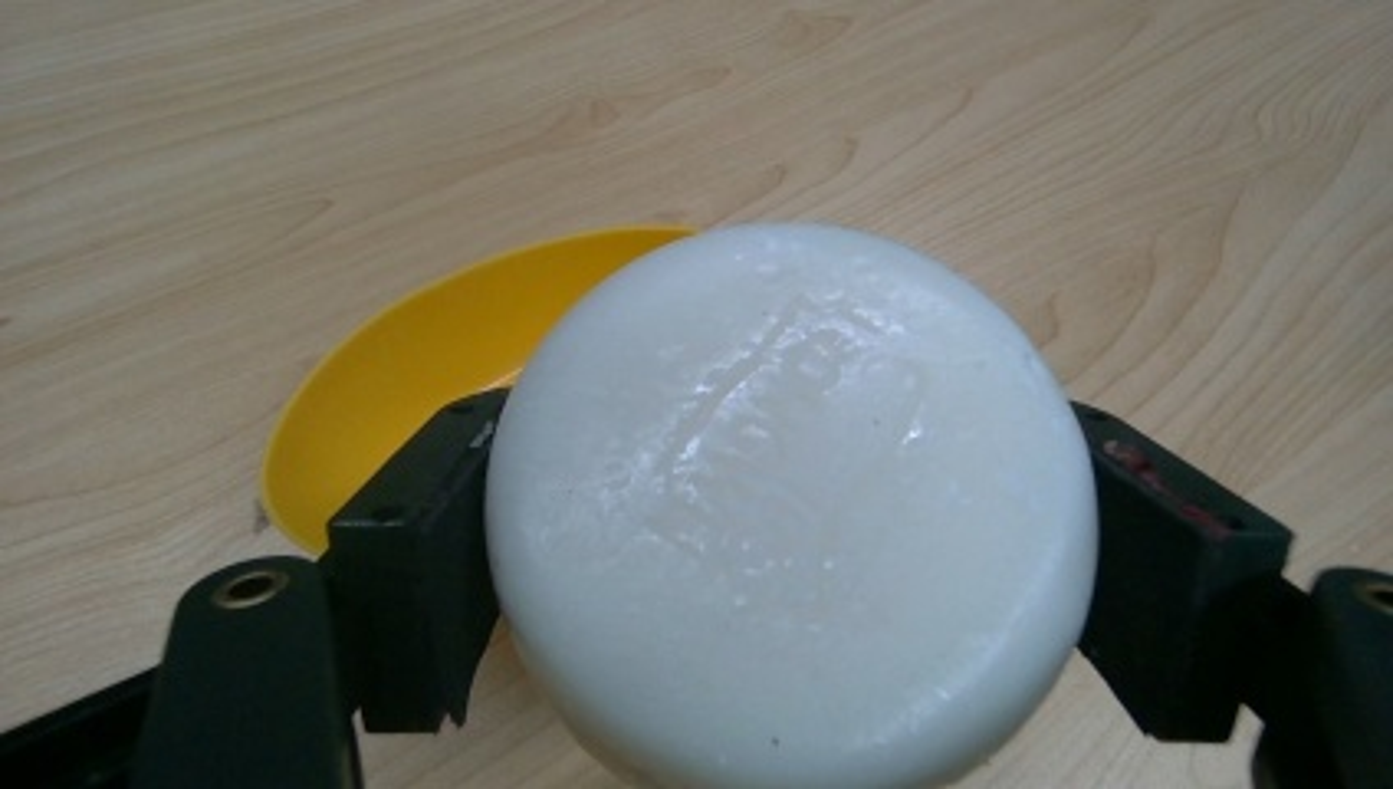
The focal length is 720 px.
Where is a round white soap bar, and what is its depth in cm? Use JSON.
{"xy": [796, 530], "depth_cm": 6.8}
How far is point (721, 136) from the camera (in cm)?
27.5
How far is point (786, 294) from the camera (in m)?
0.077
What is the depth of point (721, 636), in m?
0.065
